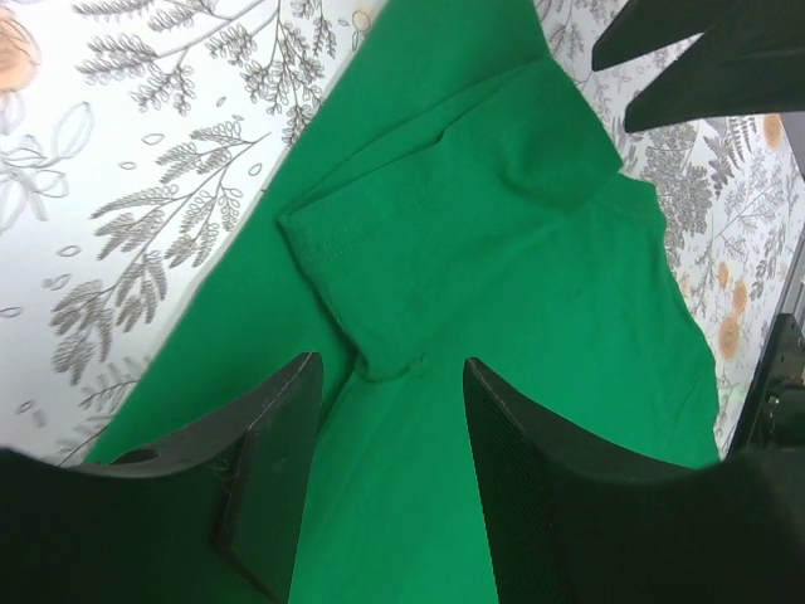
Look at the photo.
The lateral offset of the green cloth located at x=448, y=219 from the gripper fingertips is 2.7 cm to the right.
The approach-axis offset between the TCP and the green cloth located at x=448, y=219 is 9.9 cm.
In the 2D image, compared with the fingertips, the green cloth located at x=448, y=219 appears higher.
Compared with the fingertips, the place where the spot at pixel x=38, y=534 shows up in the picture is lower.
